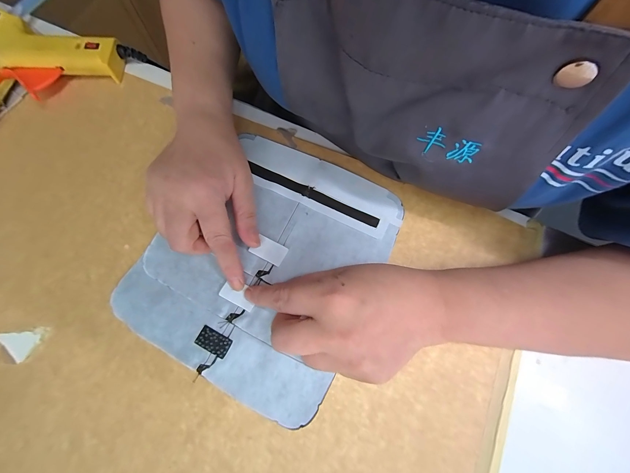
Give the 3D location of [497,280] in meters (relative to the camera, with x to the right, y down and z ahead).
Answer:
(0.129, 0.031, 0.189)

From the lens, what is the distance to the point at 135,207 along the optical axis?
0.265m

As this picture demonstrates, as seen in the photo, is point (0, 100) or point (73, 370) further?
point (0, 100)

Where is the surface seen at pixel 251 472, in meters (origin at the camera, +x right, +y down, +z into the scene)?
(-0.046, 0.171, 0.194)

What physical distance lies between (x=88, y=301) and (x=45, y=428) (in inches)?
3.77

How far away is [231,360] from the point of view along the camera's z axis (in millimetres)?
218

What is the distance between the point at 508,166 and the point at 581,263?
93 millimetres

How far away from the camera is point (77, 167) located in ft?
0.924

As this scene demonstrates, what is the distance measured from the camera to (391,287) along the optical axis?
18.3 centimetres

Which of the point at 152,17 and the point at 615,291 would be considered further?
the point at 152,17

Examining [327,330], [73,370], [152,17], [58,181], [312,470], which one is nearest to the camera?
[327,330]

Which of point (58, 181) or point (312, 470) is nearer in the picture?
point (312, 470)

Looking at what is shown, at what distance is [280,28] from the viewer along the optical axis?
0.614 ft

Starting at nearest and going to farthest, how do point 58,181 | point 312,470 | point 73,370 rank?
point 312,470, point 73,370, point 58,181

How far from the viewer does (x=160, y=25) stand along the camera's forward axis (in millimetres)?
1153

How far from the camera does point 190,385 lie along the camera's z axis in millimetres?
215

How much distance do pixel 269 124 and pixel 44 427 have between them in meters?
0.324

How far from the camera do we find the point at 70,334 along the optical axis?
0.753ft

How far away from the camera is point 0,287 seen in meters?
0.243

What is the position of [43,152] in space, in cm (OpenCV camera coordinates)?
(-29.0, -8.9, 28.6)

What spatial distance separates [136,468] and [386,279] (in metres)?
0.230

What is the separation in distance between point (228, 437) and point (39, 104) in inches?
15.66

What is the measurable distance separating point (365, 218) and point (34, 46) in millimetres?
405
